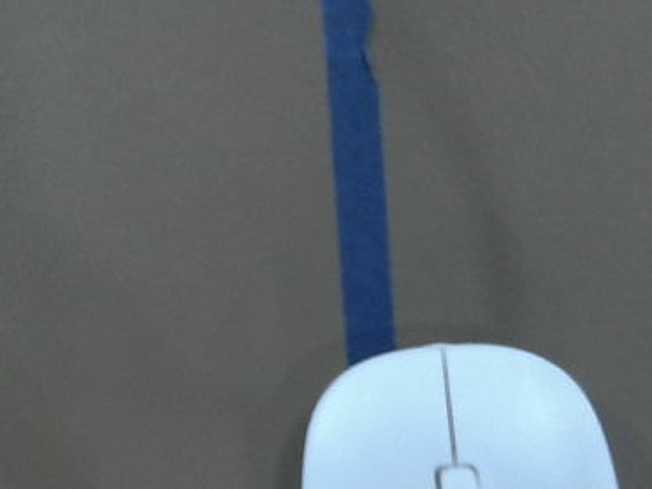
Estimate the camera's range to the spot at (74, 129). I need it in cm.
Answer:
Close to 16.7 cm.
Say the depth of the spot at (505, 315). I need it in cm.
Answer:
Maybe 16.1 cm.
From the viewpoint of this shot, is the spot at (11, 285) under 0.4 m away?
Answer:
Yes.
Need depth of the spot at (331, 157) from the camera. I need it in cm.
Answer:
It's about 16.2 cm away.
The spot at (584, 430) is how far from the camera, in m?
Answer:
0.142 m from the camera.
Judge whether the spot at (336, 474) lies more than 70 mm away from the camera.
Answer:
Yes.
